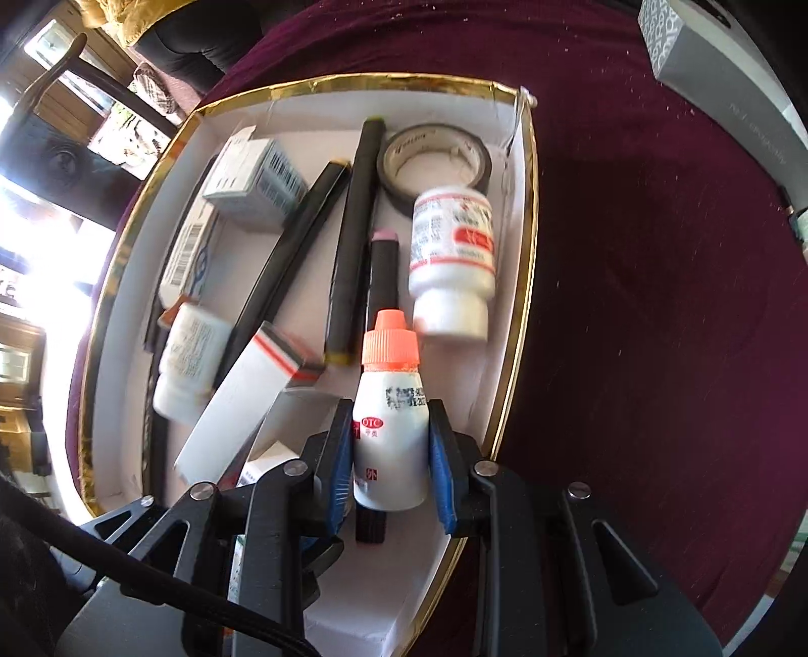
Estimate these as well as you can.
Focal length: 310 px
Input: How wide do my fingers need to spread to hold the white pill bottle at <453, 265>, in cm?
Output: About 3.6 cm.
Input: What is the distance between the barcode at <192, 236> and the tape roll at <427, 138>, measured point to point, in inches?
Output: About 6.1 in.
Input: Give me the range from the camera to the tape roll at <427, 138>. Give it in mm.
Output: About 156 mm.
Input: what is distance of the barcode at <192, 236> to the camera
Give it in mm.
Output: About 159 mm.
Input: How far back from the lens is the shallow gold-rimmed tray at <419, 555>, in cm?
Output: About 13.1 cm.
